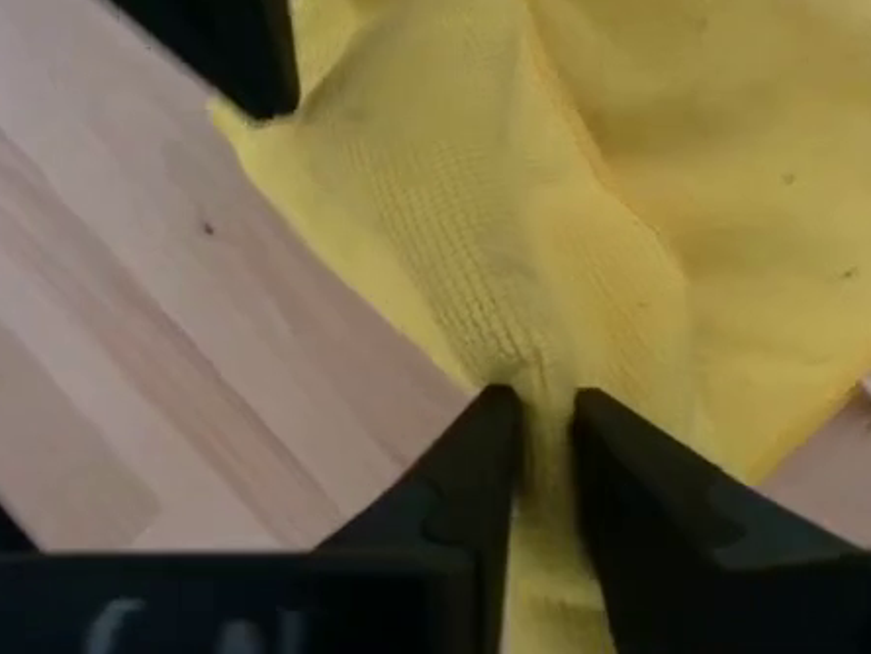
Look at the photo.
fingertip distance (the yellow cloth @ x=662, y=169): 8.8cm
